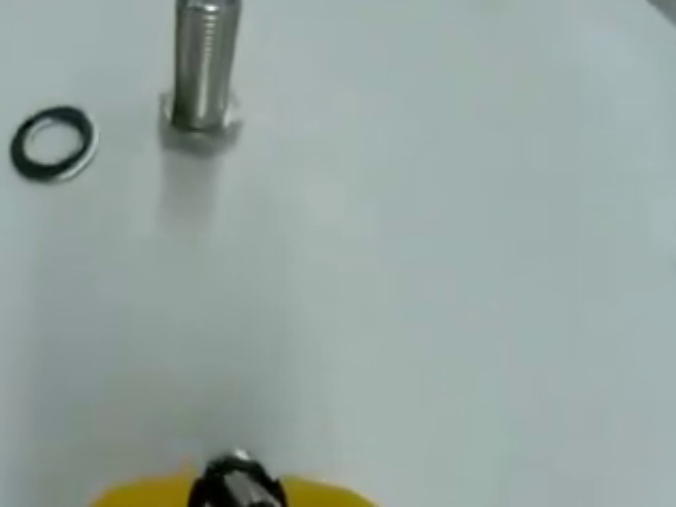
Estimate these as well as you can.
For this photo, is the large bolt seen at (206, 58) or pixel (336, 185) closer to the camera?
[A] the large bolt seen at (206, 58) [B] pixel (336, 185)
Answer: [A]
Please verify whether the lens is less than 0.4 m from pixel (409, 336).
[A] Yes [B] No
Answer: [A]
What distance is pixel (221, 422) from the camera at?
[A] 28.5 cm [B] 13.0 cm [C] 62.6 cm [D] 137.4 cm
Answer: [B]
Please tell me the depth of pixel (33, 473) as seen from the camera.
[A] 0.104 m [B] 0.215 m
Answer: [A]
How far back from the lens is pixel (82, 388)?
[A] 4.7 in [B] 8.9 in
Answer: [A]
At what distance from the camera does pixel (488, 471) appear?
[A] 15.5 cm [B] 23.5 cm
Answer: [A]
